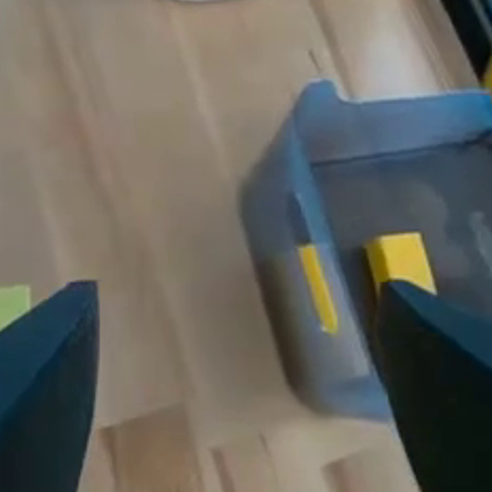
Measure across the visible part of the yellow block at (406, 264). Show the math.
True size: about 2.8 cm
Edge pixels: (372, 271), (426, 260)
Size in pixels = sqrt((426 - 372)^2 + (271 - 260)^2) = 55 px
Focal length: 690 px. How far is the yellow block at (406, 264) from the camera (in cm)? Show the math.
Distance from the camera = focal length * true size / size in pixels = 690 * 2.8 / 55 = 35.1 cm
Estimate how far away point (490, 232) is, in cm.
38.6
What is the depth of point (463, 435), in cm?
8.0
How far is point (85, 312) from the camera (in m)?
0.092
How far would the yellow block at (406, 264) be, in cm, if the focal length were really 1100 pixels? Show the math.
Distance from the camera = focal length * true size / size in pixels = 1100 * 2.8 / 55 = 56.0 cm
